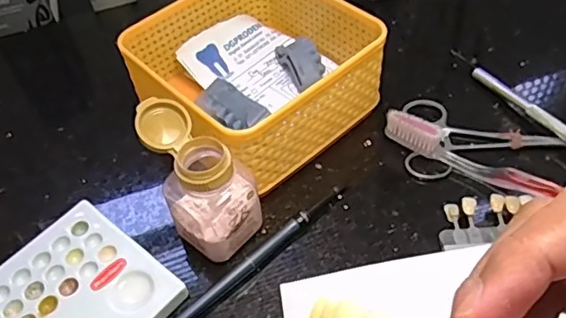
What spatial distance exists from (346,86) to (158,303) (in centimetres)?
17.0

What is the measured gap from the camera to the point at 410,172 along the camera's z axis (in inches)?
13.91

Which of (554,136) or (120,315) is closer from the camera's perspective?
(120,315)

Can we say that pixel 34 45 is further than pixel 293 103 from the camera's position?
Yes

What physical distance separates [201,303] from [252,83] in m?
0.17

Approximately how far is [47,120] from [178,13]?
23.9 cm

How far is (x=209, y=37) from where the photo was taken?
1.301 feet

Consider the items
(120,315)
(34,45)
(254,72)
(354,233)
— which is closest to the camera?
(120,315)

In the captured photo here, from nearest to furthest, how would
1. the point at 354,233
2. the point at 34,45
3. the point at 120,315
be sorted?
the point at 120,315, the point at 354,233, the point at 34,45

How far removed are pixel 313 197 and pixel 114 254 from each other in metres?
0.12

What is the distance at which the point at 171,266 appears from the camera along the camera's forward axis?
318 millimetres

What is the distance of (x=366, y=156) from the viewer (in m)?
0.36

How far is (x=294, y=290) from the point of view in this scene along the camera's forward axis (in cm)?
30.1

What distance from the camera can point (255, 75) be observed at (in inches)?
15.77

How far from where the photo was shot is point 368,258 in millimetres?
315

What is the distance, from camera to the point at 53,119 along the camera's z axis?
0.55 meters

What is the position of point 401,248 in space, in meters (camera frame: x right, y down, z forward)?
(0.067, 0.051, 0.318)

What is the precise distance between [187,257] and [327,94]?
128 mm

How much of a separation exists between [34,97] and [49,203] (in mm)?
144

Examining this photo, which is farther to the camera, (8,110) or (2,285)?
(8,110)

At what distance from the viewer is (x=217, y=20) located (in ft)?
1.34

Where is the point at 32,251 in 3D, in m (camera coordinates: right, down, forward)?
(-0.147, 0.054, 0.321)

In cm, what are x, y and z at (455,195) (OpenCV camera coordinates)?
(10.3, 2.2, 33.5)
